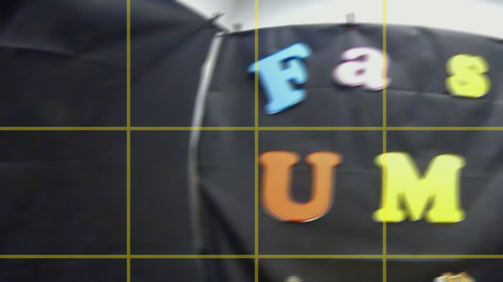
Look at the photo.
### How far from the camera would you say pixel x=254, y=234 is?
101 centimetres.

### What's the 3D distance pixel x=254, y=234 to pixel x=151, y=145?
55 centimetres.

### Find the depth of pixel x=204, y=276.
104 centimetres.

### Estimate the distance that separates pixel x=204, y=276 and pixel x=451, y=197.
108 centimetres.

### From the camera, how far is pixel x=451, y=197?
76 centimetres.

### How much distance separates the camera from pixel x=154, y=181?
95 centimetres.

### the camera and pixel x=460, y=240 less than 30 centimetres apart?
No.

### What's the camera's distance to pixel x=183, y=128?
109 centimetres.

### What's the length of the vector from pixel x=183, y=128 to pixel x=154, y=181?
27 centimetres.

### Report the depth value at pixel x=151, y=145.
96 centimetres.

